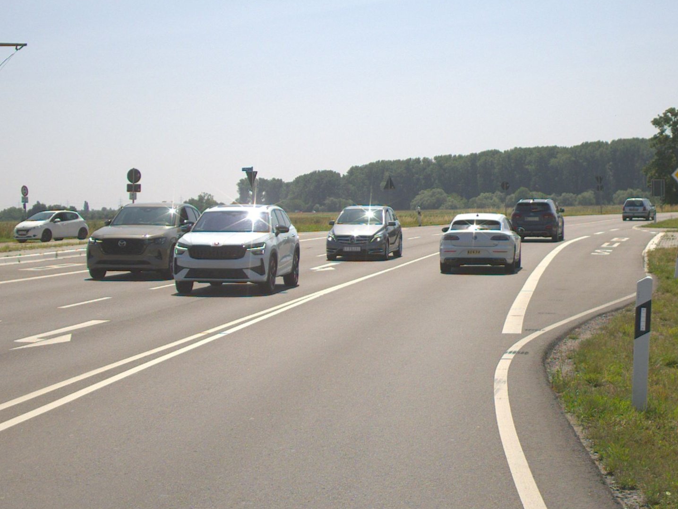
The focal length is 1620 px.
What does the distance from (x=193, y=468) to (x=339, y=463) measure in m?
0.94

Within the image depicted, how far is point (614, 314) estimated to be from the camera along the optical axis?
989 inches

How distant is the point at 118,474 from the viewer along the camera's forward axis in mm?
9760

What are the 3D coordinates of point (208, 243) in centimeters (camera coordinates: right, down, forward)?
(-247, -20, 3051)

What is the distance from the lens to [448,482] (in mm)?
9439

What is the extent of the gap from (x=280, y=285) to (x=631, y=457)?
20.7 meters

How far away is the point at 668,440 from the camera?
36.7 ft

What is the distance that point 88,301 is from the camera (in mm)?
27569

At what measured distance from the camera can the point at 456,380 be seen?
15226 mm

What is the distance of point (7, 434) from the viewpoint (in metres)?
11.5

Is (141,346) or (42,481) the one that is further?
(141,346)

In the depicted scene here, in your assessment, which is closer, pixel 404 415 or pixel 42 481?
pixel 42 481

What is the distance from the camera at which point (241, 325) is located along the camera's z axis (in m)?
22.3

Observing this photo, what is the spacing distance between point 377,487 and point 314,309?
53.5 feet

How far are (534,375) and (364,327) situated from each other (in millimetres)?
6476

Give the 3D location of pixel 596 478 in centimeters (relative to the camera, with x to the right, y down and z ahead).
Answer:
(153, 132, 960)

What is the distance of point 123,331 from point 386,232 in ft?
86.8

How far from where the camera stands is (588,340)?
2075cm

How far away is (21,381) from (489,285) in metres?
19.2

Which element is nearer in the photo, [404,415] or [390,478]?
[390,478]

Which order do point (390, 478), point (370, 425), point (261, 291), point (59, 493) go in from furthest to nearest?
point (261, 291)
point (370, 425)
point (390, 478)
point (59, 493)

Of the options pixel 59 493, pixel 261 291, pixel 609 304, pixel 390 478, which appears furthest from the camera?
pixel 261 291

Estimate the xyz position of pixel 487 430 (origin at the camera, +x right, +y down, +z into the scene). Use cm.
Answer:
(106, 125, 1155)
